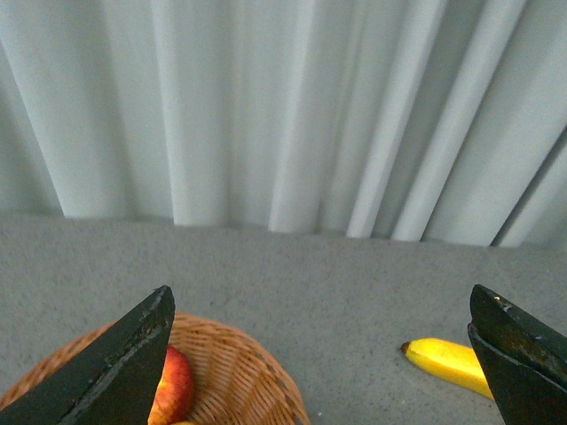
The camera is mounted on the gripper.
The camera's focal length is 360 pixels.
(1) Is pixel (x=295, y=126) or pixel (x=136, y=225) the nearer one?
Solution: pixel (x=295, y=126)
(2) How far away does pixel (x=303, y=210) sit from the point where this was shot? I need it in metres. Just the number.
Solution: 0.533
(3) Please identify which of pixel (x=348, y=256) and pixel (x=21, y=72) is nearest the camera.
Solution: pixel (x=21, y=72)
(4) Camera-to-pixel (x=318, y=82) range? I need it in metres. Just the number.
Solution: 0.416
